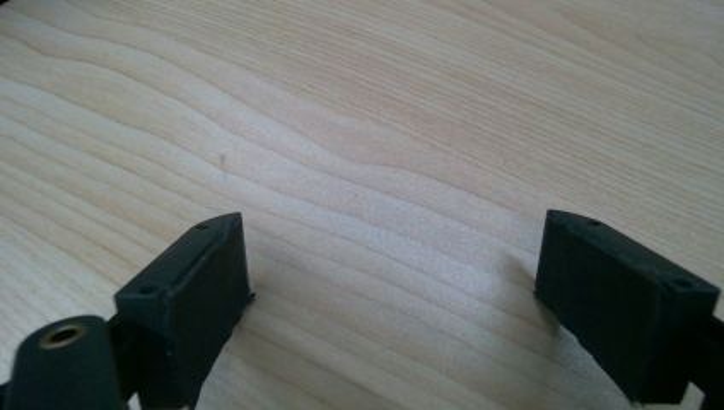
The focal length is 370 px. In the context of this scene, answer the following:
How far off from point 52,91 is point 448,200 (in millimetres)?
152

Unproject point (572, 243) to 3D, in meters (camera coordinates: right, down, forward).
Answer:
(0.045, 0.008, 0.079)

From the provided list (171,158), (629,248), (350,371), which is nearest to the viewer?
(629,248)

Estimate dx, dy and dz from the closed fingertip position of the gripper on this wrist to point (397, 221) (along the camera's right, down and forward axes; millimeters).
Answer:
(2, -1, 6)

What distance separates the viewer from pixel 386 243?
0.377 ft

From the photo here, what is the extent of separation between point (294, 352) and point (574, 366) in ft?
0.252

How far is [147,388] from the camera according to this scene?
0.202ft

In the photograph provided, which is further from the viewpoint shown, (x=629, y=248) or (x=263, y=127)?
(x=263, y=127)

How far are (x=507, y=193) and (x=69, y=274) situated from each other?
0.456 ft

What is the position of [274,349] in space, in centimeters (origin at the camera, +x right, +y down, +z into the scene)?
(-2.4, 4.0, 10.2)

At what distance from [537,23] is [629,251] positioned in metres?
0.130

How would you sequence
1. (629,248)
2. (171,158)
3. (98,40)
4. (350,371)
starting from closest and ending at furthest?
1. (629,248)
2. (350,371)
3. (171,158)
4. (98,40)

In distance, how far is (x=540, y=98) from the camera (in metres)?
0.140

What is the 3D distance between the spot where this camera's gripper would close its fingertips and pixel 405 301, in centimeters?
2.2

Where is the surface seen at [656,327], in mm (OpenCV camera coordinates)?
(49, 20, 61)

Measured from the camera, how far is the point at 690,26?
6.27 inches

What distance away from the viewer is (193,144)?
5.07 inches

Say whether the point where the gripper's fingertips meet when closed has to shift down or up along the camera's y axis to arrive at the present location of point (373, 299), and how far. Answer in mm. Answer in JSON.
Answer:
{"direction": "down", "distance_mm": 21}

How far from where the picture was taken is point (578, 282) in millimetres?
78

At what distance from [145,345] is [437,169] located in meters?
0.097

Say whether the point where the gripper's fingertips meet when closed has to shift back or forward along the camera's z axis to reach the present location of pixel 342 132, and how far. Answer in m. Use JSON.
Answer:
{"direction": "forward", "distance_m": 0.019}

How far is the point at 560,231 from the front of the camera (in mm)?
82

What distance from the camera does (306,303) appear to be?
10.7cm

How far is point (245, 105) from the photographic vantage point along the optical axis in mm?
137

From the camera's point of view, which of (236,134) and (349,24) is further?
(349,24)

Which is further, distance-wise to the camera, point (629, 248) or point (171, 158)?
point (171, 158)

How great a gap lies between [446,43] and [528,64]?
0.111ft
